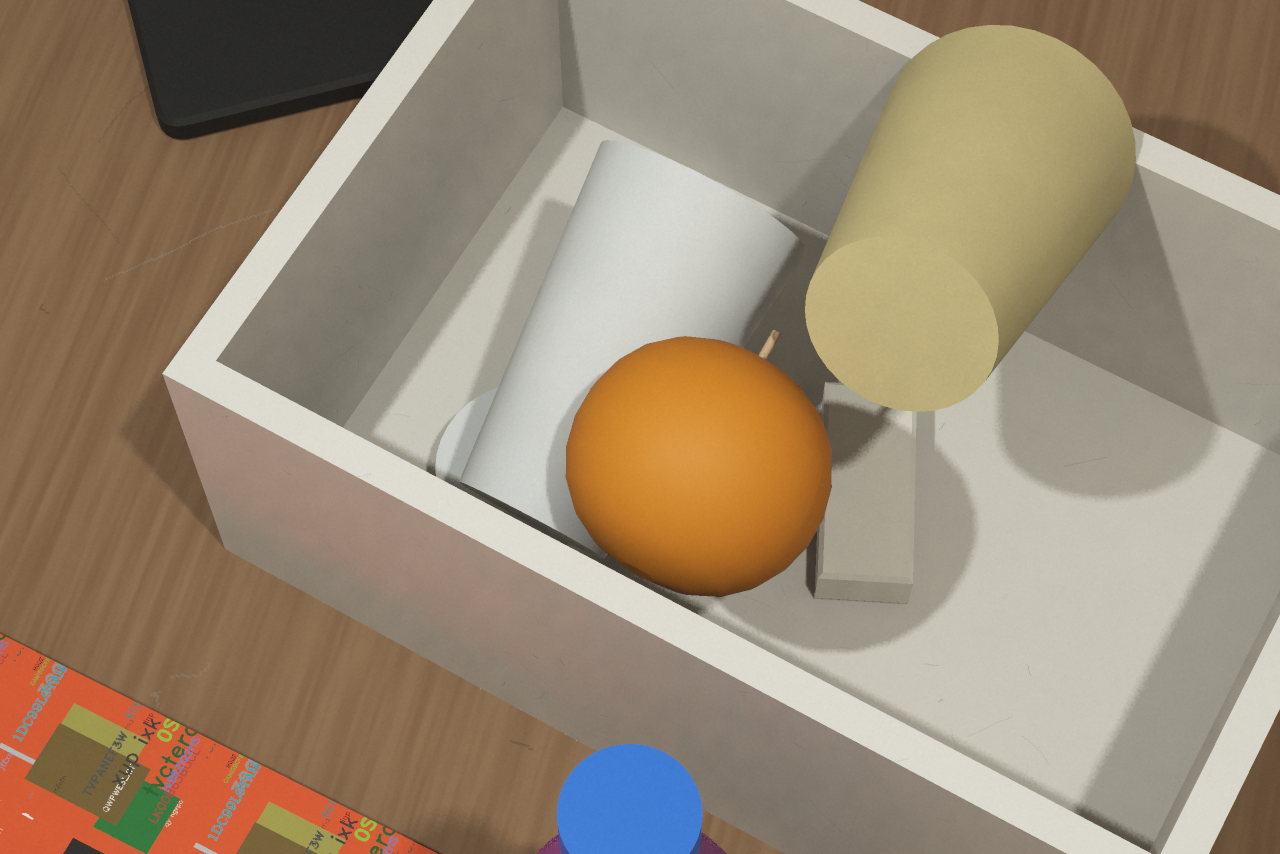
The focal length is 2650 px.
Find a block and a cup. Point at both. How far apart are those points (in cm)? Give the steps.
Block: pixel (867, 500), depth ≈ 80.7 cm
Cup: pixel (967, 213), depth ≈ 67.3 cm
Gap across the image ≈ 7.8 cm
Depth gap = 80.7 - 67.3 = 13.4 cm
Total distance = sqrt(gap across the image^2 + depth gap^2) = sqrt(7.8^2 + 13.4^2) = 15.5 cm
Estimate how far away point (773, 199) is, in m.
0.867
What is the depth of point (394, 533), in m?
0.724
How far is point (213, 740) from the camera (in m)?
0.796
